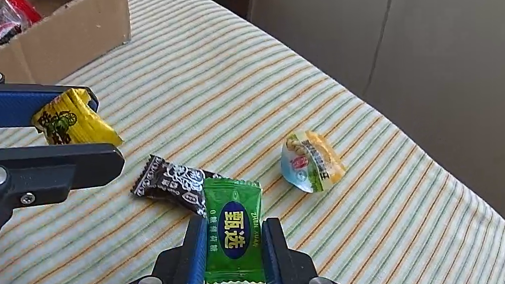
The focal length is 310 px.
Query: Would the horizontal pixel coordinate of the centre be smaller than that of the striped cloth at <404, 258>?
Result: Yes
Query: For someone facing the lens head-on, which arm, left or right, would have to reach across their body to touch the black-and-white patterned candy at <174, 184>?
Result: Left
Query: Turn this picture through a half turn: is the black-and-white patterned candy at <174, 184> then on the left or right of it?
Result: Right
